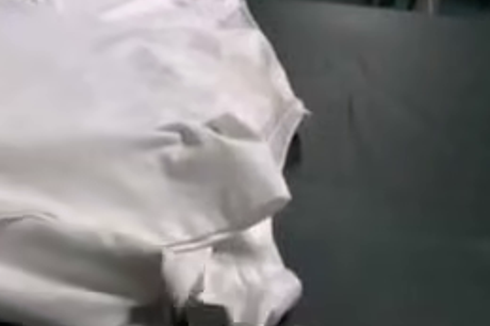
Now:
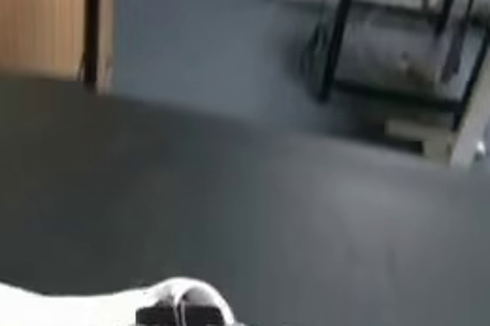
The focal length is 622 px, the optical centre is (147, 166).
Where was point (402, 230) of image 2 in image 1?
[368, 41]
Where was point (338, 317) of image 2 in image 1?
[325, 88]
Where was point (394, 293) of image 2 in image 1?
[368, 74]
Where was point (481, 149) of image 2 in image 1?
hidden
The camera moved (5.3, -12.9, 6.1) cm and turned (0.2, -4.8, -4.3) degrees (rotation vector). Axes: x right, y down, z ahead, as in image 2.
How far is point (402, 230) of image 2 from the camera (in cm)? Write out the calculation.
In image 1: (368, 41)
Lens distortion: small
Corrected for the turn = (368, 41) rotated by (-0.2, 4.8, 4.3) degrees = (438, 58)
Parallax in y = 58 - 230 = -172 px
Pixels from centre = 58 - 166 = -108 px
Depth = (focal length · move down - pixels from centre · move ahead) / parallax = (622 · (-12.9) - (-108) · 6.1) / (-172) = (-8023.8 - (-658.8)) / (-172) = -7365 / (-172) = 42.8 cm
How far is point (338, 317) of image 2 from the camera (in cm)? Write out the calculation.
In image 1: (325, 88)
Lens distortion: small
Corrected for the turn = (325, 88) rotated by (-0.2, 4.8, 4.3) degrees = (388, 104)
Parallax in y = 104 - 317 = -213 px
Pixels from centre = 104 - 166 = -62 px
Depth = (focal length · move down - pixels from centre · move ahead) / parallax = (622 · (-12.9) - (-62) · 6.1) / (-213) = (-8023.8 - (-378.2)) / (-213) = -7645.6 / (-213) = 35.9 cm
